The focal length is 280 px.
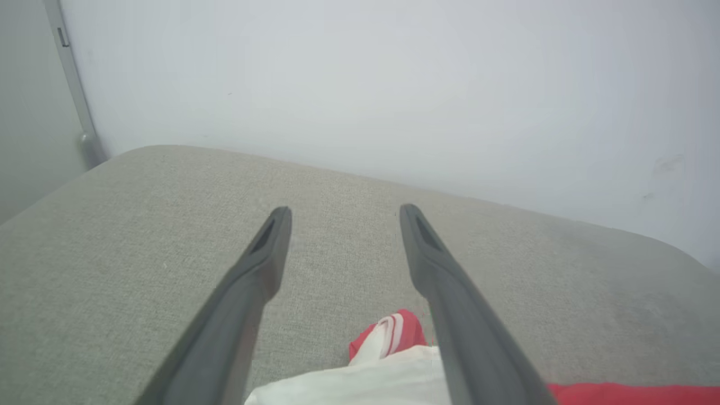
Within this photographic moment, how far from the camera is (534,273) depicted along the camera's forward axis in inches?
13.69

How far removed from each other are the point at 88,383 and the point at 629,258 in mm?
679

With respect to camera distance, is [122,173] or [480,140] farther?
[480,140]

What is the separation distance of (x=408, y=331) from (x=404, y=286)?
0.120 metres

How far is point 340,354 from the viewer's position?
0.221 metres

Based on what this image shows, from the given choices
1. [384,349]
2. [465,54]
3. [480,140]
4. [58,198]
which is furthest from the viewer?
[480,140]

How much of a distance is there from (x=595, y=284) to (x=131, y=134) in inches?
38.26

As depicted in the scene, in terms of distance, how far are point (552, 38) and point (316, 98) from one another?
0.483 meters

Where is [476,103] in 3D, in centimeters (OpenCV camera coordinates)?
(25.3, -19.1, 59.3)

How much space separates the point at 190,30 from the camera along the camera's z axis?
1.783 ft

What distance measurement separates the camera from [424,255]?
8.0 cm

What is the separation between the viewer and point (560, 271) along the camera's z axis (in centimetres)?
36.1

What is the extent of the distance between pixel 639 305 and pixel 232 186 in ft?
1.845

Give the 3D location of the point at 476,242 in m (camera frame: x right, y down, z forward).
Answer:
(0.161, 0.069, 0.380)

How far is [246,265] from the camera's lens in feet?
0.247

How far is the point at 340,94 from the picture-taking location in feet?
1.957

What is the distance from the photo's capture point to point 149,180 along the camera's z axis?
36.8 cm

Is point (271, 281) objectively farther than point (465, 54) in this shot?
No

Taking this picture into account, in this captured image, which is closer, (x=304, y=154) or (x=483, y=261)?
(x=483, y=261)

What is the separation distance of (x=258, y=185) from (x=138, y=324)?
8.77 inches

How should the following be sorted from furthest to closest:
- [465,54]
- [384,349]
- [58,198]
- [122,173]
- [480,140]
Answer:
1. [480,140]
2. [465,54]
3. [122,173]
4. [58,198]
5. [384,349]

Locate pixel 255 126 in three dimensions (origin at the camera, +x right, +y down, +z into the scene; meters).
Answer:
(-0.241, -0.153, 0.646)

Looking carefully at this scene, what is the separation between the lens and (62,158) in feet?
1.996
